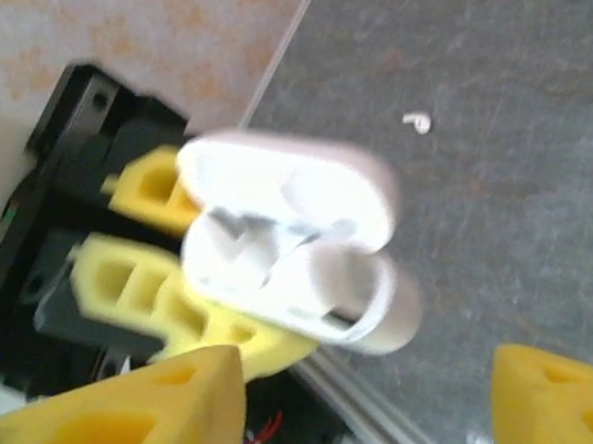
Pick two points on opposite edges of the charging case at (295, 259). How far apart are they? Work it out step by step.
Real size ~ 4.1 cm
Edges: (286, 327), (313, 141)
Apparent size = sqrt((313 - 286)**2 + (327 - 141)**2) = 188 px
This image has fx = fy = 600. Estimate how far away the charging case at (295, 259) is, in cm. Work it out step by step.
Depth = focal length * real size / apparent size = 600 * 4.1 / 188 = 13.1 cm
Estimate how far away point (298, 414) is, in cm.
51.3
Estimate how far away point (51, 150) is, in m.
0.186
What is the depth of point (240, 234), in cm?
13.8
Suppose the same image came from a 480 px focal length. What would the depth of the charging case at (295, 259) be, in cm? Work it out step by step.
Depth = focal length * real size / apparent size = 480 * 4.1 / 188 = 10.5 cm
